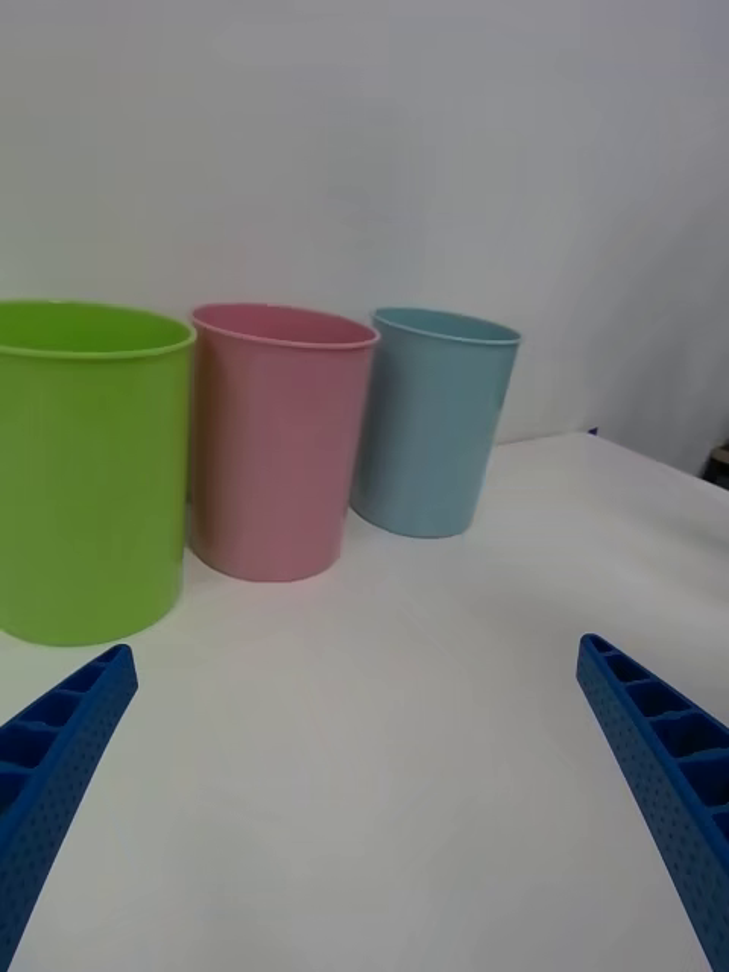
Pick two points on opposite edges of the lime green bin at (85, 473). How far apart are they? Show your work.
Physical size ≈ 26.3 cm
Opposite edges: (97, 304), (97, 644)
Size in pixels = 644 - 304 = 340 px
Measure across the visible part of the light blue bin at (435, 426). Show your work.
Physical size ≈ 26.0 cm
Opposite edges: (405, 535), (449, 313)
Size in pixels = sqrt((449 - 405)^2 + (535 - 313)^2) = 226 px
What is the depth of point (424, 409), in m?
0.574
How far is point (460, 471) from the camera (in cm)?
61.0
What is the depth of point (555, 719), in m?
0.422
